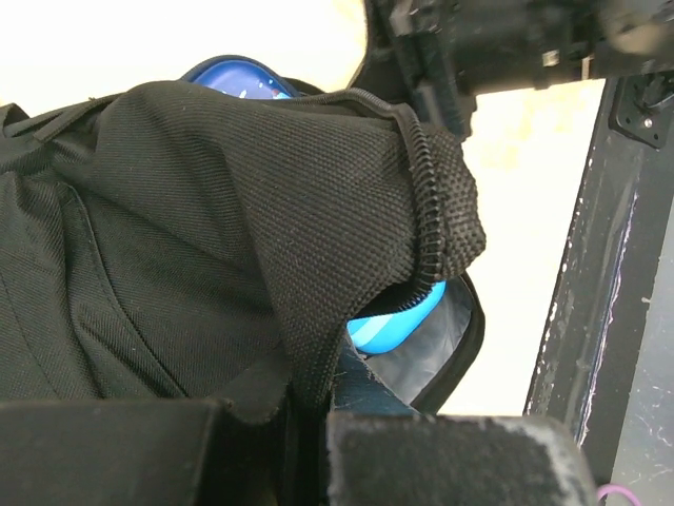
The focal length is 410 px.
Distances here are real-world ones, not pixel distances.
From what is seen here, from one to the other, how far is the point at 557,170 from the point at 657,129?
137 mm

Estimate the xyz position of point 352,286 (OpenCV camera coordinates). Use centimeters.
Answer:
(0.2, 0.6, 8.7)

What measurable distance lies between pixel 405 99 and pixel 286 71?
0.455ft

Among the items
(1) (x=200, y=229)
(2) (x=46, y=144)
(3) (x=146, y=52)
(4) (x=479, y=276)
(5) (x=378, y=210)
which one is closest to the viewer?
(5) (x=378, y=210)

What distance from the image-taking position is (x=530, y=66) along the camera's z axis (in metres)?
0.183

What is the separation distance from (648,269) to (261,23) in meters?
0.448

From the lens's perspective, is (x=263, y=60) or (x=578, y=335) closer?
(x=263, y=60)

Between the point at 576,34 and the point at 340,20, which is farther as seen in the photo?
the point at 340,20

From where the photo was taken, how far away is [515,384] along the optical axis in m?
0.377

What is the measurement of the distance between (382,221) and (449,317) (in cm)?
24.3

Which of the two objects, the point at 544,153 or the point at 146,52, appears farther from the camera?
the point at 544,153

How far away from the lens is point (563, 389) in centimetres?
38.8

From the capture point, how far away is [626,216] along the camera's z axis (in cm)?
42.4

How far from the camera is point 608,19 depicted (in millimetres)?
158

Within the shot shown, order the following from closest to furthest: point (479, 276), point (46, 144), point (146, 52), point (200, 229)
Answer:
point (200, 229) → point (46, 144) → point (146, 52) → point (479, 276)

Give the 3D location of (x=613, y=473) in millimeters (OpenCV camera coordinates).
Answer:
(263, 212, 396)

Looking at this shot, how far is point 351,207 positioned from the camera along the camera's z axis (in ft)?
0.294

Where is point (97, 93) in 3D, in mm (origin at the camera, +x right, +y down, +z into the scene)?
(-178, -118, 294)

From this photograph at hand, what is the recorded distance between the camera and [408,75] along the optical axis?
0.211 metres

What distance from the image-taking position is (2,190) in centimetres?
24.8

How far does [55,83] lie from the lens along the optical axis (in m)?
0.286

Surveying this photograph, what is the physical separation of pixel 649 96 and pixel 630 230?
0.475 ft

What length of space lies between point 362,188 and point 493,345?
1.068 feet
